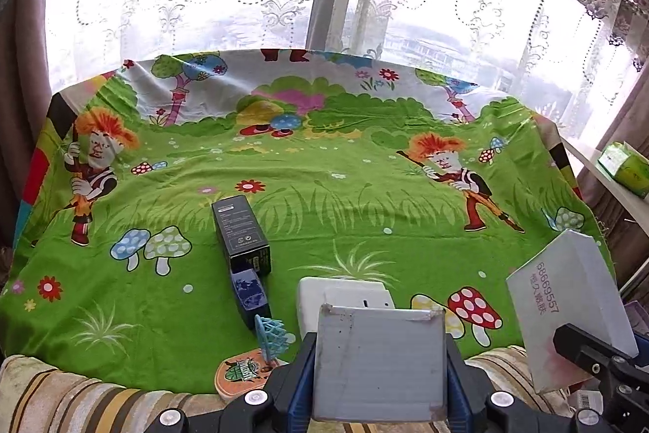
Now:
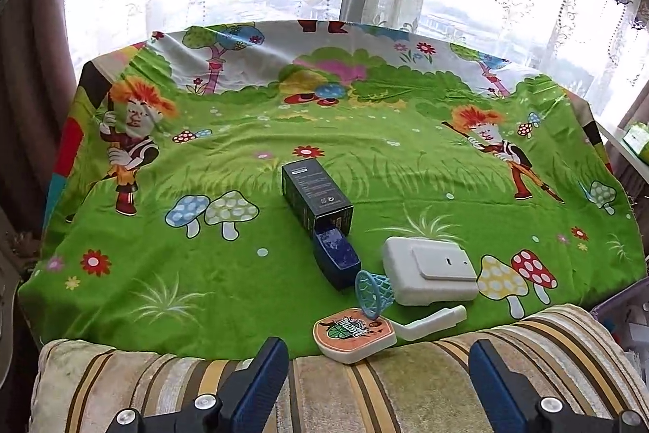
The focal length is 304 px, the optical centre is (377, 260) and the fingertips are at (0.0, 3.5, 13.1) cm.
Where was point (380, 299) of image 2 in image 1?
[268, 346]
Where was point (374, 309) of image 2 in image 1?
[265, 355]
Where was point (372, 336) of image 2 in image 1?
[256, 382]
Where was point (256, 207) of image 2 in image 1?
[190, 244]
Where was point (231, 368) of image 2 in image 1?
[135, 398]
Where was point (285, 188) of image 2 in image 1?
[215, 225]
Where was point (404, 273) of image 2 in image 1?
[311, 316]
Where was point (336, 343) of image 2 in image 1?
[227, 385]
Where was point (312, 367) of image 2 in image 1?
[199, 406]
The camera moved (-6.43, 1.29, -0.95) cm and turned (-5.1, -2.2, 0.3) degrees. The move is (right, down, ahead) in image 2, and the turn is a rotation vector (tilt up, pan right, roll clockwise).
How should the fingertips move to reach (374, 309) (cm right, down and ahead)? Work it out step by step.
Same point in image 1: (265, 355)
Lens distortion: too large to triangulate
Estimated depth: about 20.4 cm
Right of the camera = (x - centre x) * depth / focal length = (374 - 377) * 20.4 / 304 = -0.2 cm
Down from the camera = (y - centre y) * depth / focal length = (309 - 260) * 20.4 / 304 = 3.3 cm
Offset = (right, down, depth) - fingertips = (-0.2, 3.3, 20.4) - (0.0, 3.5, 13.1) = (-0.2, -0.2, 7.3) cm
Between the fingers? no
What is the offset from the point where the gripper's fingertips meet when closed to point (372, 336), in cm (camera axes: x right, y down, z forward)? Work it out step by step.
Same point in image 1: (256, 382)
Lens distortion: too large to triangulate
Estimated depth: about 18.5 cm
Right of the camera = (x - centre x) * depth / focal length = (372 - 377) * 18.5 / 304 = -0.3 cm
Down from the camera = (y - centre y) * depth / focal length = (336 - 260) * 18.5 / 304 = 4.6 cm
Offset = (right, down, depth) - fingertips = (-0.3, 4.6, 18.5) - (0.0, 3.5, 13.1) = (-0.3, 1.1, 5.4) cm
Between the fingers? no
